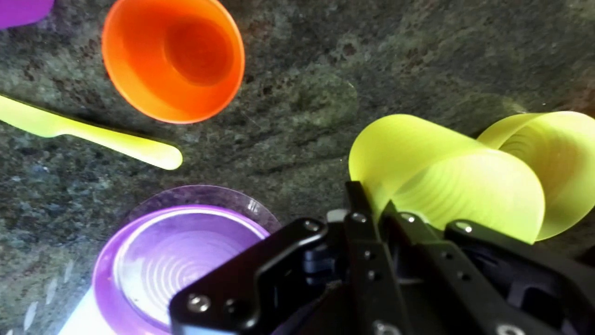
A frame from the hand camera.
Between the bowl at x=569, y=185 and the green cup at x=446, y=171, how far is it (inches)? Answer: about 8.5in
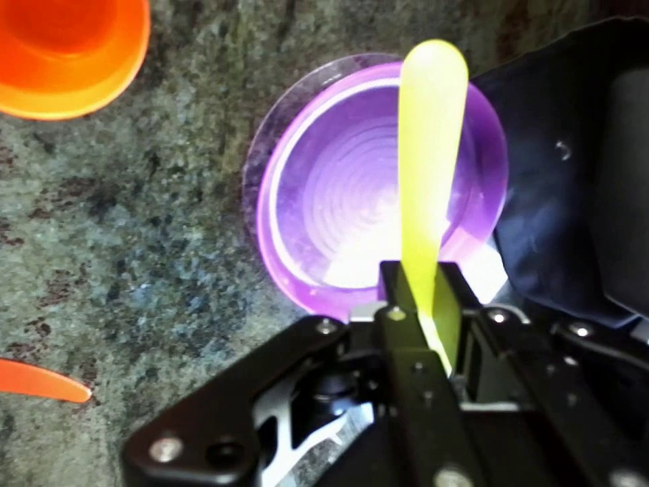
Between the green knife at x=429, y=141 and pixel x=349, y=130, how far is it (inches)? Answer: about 7.2in
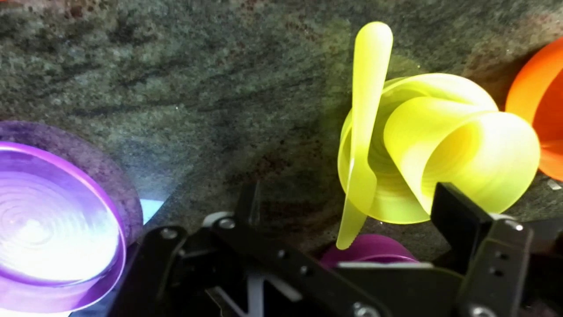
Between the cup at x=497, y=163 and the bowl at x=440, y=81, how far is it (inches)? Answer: about 2.6in
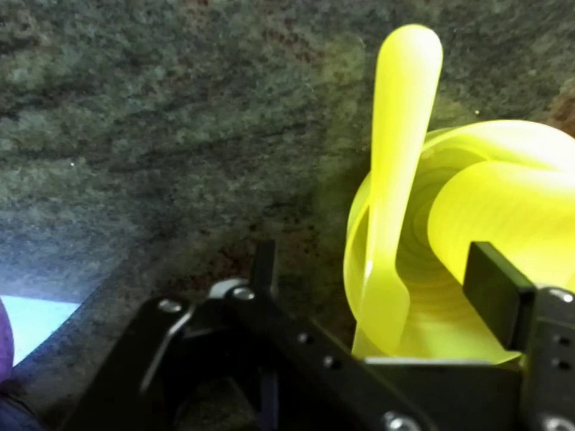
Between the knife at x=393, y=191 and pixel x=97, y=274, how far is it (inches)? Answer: about 6.3in
